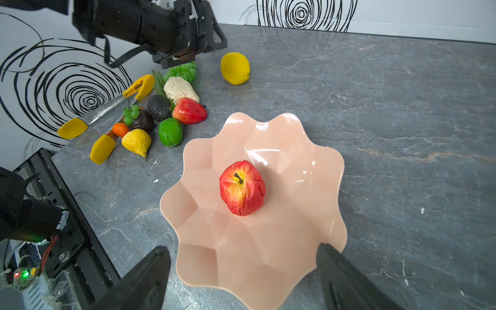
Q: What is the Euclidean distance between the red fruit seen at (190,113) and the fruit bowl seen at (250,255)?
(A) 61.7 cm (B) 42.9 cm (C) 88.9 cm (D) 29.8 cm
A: (D) 29.8 cm
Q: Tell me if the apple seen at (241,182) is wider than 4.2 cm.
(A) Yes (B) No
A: (A) Yes
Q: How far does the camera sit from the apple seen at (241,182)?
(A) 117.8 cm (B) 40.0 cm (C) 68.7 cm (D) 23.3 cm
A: (D) 23.3 cm
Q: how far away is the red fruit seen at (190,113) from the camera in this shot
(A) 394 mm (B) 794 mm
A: (A) 394 mm
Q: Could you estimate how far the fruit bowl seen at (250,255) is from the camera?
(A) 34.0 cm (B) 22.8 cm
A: (B) 22.8 cm
